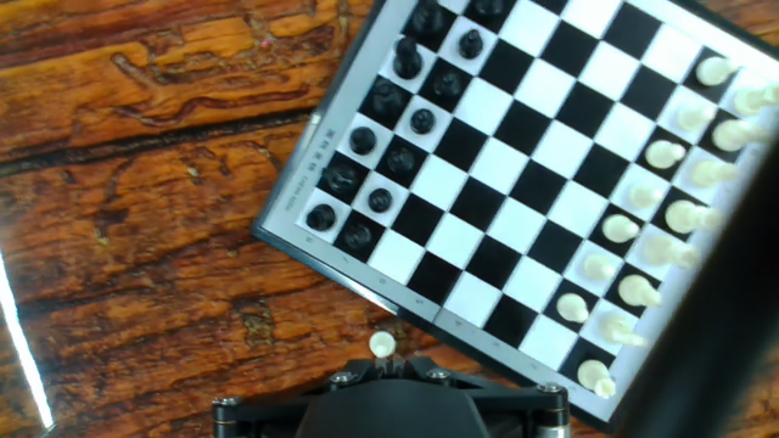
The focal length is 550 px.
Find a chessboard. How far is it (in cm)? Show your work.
Location: (523, 164)
Endpoints: (350, 50), (708, 250)
Span in pixels = √((708 − 350)² + (250 − 50)²) = 410 px
Real span ≈ 21.2 cm
Depth = focal length × real span / span in pixels = 550 × 21.2 / 410 = 28.4 cm
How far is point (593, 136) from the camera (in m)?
0.283
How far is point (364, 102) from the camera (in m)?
0.288
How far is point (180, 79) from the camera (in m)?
0.309
